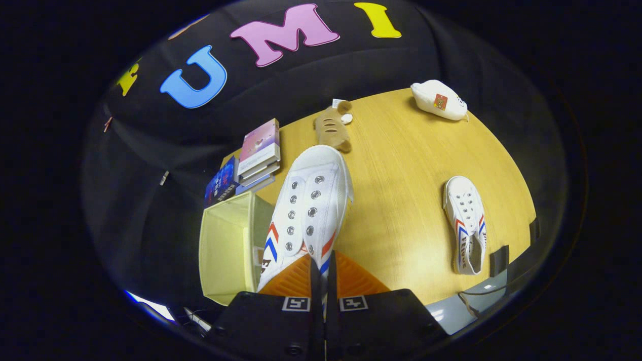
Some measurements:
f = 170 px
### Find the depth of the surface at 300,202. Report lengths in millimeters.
About 161 mm

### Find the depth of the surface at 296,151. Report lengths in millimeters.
About 593 mm

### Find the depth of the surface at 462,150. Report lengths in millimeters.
About 324 mm

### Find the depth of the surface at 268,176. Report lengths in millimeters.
About 526 mm

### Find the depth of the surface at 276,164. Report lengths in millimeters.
About 517 mm

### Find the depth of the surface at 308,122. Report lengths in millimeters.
About 681 mm

